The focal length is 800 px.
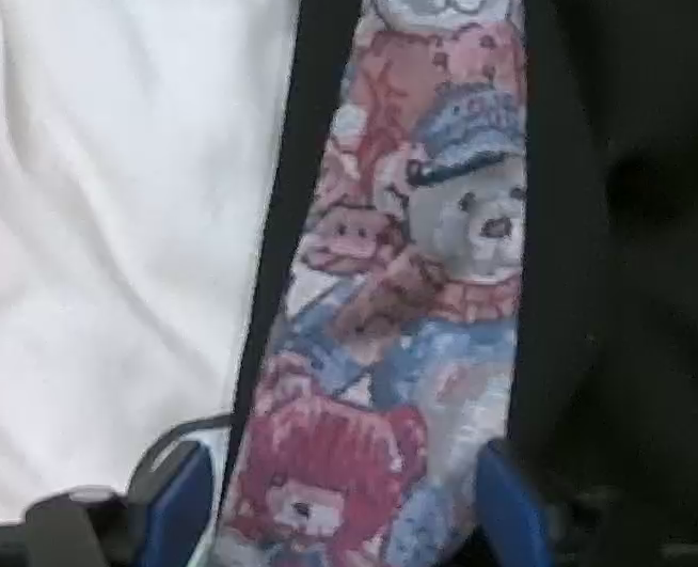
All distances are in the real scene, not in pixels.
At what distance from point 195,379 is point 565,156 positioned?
0.364 ft

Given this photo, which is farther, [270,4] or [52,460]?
[270,4]

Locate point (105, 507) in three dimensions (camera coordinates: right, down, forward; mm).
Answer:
(-32, 29, 97)

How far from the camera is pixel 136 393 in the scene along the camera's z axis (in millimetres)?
194

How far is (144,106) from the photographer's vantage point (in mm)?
215

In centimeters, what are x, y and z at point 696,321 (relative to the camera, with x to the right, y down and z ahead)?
(10.4, 1.2, 22.1)

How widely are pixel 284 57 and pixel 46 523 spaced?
17.3 centimetres

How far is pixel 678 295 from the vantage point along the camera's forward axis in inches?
8.73

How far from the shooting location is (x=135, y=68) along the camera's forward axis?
0.216m

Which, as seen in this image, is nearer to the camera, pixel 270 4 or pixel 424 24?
pixel 424 24

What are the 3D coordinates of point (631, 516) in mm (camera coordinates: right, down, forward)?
(34, 28, 89)

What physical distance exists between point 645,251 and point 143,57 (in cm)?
15.7

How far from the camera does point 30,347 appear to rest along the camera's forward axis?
0.189 meters

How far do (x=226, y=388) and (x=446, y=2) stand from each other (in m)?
0.113

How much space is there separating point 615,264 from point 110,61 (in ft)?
0.512

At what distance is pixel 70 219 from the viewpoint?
20.1 cm

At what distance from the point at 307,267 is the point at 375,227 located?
0.058ft

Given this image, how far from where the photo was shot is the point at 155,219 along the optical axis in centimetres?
20.8

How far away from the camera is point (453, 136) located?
0.183m

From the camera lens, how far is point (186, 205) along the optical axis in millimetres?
211
